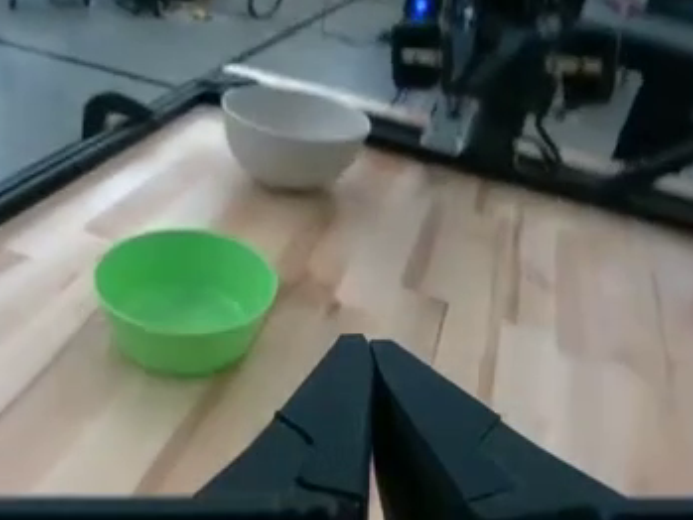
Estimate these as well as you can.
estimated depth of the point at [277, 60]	328.4 cm
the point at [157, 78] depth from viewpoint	290.9 cm
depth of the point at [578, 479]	6.3 cm
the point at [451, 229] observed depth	64.9 cm
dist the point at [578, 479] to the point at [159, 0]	424.0 cm
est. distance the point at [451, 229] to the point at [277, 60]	285.5 cm
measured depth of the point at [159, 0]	381.7 cm
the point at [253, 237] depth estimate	57.4 cm
